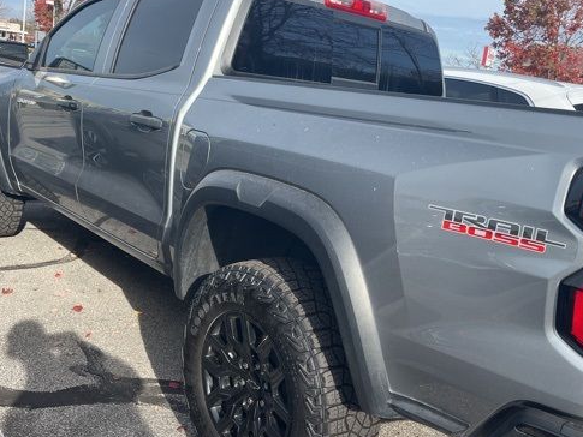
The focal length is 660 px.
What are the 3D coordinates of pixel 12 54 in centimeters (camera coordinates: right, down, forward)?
(-194, -114, 467)

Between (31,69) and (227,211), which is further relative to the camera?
(31,69)

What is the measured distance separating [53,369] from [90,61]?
1.73 m

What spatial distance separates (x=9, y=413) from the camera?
3.00 meters

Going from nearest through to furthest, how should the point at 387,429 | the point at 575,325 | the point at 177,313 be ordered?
1. the point at 575,325
2. the point at 387,429
3. the point at 177,313

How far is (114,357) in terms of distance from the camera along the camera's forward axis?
11.9 ft

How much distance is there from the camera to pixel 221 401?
8.63 feet

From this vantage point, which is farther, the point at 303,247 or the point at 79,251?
the point at 79,251

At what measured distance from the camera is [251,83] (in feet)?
8.73

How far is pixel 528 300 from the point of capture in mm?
1661

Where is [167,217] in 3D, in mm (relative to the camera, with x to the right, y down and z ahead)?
(-549, -3, 2972)

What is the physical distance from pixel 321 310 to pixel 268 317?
0.61 ft

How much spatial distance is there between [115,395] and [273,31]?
1893 mm

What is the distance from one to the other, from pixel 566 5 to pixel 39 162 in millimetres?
19249

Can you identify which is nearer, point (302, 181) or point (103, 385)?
point (302, 181)

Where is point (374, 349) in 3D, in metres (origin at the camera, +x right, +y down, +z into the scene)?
(0.26, 0.40, 2.03)

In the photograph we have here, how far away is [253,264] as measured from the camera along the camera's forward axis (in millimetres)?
2472

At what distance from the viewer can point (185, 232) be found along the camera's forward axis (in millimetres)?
2803

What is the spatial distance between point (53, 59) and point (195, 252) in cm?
226

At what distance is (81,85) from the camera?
375cm

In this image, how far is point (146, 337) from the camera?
3.91m

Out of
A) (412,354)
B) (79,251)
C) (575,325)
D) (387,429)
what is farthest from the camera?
(79,251)

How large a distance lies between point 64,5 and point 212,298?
13.7 meters
